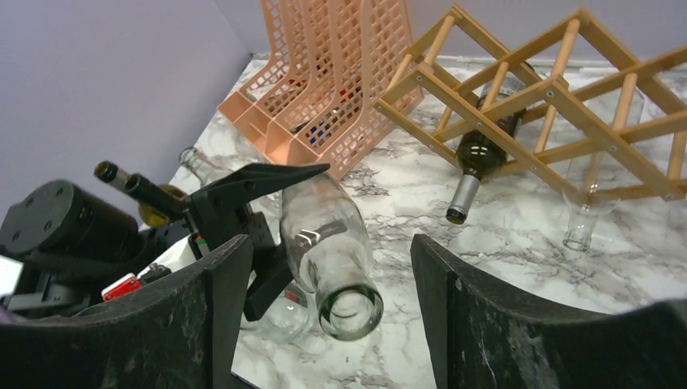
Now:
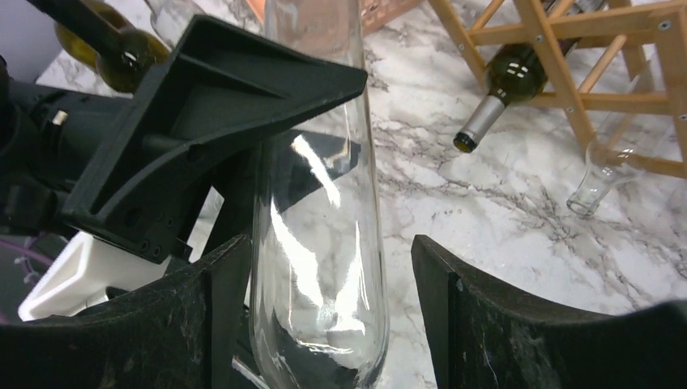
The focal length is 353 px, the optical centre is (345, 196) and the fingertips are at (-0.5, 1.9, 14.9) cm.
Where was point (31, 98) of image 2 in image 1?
[146, 233]
